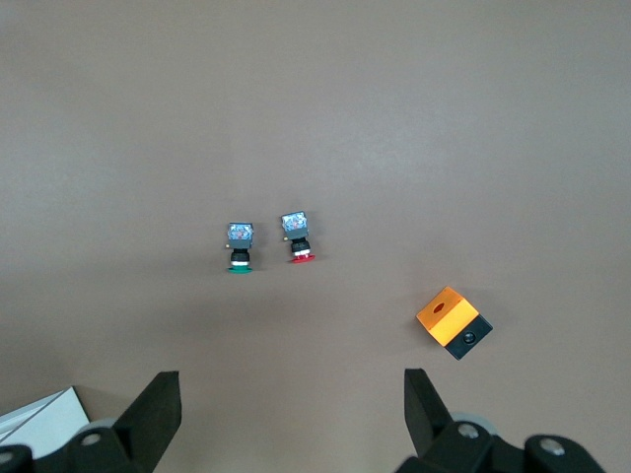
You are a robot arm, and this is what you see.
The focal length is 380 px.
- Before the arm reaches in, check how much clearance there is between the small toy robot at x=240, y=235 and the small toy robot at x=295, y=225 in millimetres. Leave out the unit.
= 46
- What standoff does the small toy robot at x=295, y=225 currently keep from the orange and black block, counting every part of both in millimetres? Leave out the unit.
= 189
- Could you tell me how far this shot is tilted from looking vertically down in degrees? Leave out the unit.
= 7
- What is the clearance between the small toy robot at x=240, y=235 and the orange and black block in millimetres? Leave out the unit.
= 272
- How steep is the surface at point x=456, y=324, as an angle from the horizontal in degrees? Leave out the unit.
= 2
